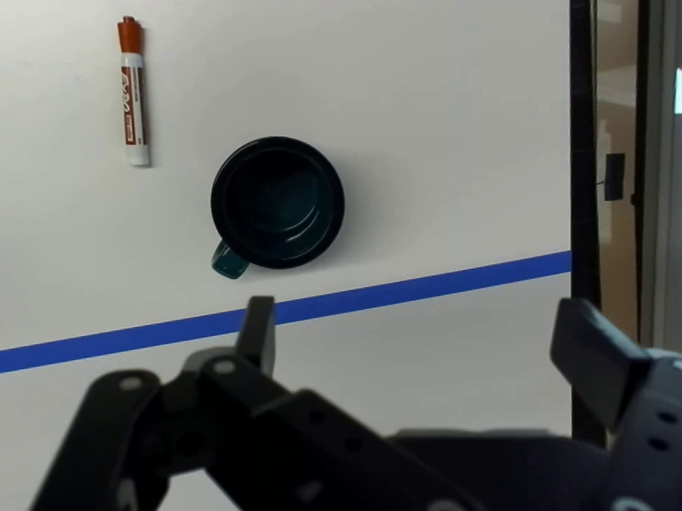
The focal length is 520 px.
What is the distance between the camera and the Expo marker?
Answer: In camera coordinates, the Expo marker has a depth of 43.1 centimeters.
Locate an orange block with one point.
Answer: I can't see the orange block here.
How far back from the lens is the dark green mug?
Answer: The z-distance from the camera to the dark green mug is 47.9 centimeters.
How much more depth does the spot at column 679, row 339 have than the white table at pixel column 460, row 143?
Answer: Measured from the camera, the spot at column 679, row 339 sits behind the white table at pixel column 460, row 143 by 87.4 centimeters.
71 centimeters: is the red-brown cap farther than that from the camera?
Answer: No
